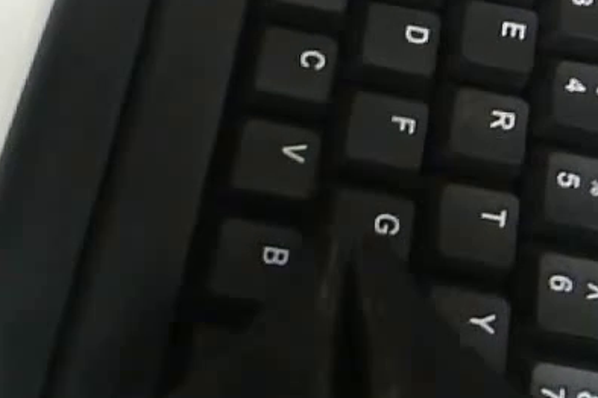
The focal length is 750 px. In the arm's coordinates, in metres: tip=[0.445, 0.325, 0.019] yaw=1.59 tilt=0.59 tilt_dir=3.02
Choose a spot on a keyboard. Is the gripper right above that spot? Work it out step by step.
Keyboard: at (448, 26)
Where the gripper would land: (340, 328)
Error right in the image ≈ 0.020 m
Error up in the image ≈ 0.058 m
Image right, in the arm's axes = (cos(yaw), sin(yaw)) = (cos(1.59), sin(1.59)) = (-0.019, 1.000)
Image up, in the arm's axes = (-sin(yaw), cos(yaw)) = (-1.000, -0.019)
Move = error right × image right + error up × image up = 0.020 × (-0.019, 1.000) + 0.058 × (-1.000, -0.019) = (-0.058, 0.019) m
Goal = tip + move = (0.445, 0.325) + (-0.058, 0.019) = (0.387, 0.344) m
Distance to move = √((-0.058)² + 0.019²) = 0.061 m
Lined up (within 0.02 m)? 0.061 ≥ 0.02, so no
